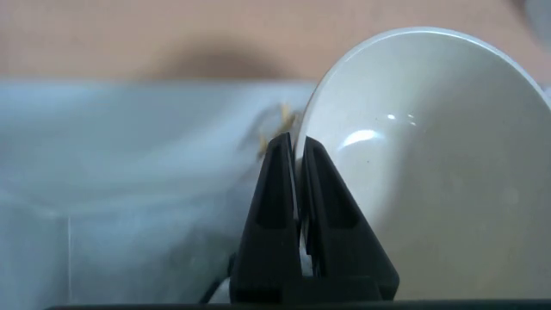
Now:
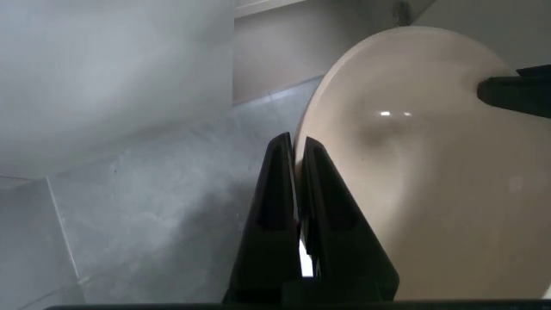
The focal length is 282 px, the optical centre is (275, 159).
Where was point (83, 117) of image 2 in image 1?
[143, 190]
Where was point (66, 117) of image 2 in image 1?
[135, 190]
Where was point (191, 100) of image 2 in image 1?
[206, 187]
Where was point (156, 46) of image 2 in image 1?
[210, 169]
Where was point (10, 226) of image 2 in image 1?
[42, 250]
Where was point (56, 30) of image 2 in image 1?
[176, 165]
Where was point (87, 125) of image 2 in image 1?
[139, 193]
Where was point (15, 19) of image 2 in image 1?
[166, 162]
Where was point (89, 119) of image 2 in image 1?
[144, 191]
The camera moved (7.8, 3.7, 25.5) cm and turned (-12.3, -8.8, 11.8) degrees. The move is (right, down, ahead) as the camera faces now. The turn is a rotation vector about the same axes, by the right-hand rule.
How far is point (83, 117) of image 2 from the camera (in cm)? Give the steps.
Match in image 1: (143, 190)
Lens distortion: small
Without the rotation = (143, 190) rotated by (12.3, 8.8, -11.8) degrees = (196, 150)
Shift in x = 196 - 83 = 113 px
Pixels from centre = 196 - 275 = -79 px
Depth = (focal length * move right - pixels from centre * move ahead) / shift = (282 * 7.8 - (-79) * 25.5) / 113 = (2199.6 - (-2014.5)) / 113 = 4214.1 / 113 = 37.3 cm
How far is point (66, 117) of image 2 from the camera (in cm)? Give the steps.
Match in image 1: (135, 190)
Lens distortion: small
Without the rotation = (135, 190) rotated by (12.3, 8.8, -11.8) degrees = (189, 151)
Shift in x = 189 - 66 = 123 px
Pixels from centre = 189 - 275 = -86 px
Depth = (focal length * move right - pixels from centre * move ahead) / shift = (282 * 7.8 - (-86) * 25.5) / 123 = (2199.6 - (-2193)) / 123 = 4392.6 / 123 = 35.7 cm
